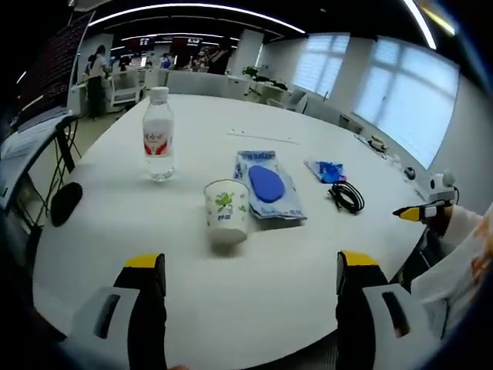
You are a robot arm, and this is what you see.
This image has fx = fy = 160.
Width across the white paper cup, please. (in cm)
=> 6 centimeters
If you measured the white paper cup with a tape, what would you get along its longest side? (in cm)
=> 9 centimeters
Which object has the greater depth, the small blue packet at [280, 202] or the white paper cup?
=> the small blue packet
How far is it from the white paper cup at [226, 196] over to the small blue packet at [280, 202]? (in cm)
=> 14 centimeters
